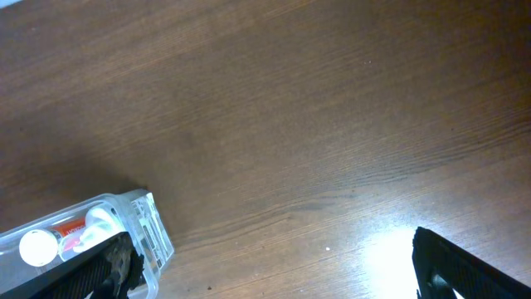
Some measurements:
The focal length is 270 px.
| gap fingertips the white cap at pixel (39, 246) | 266 millimetres |
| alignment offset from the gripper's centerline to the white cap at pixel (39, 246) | 210 millimetres left, 116 millimetres down |
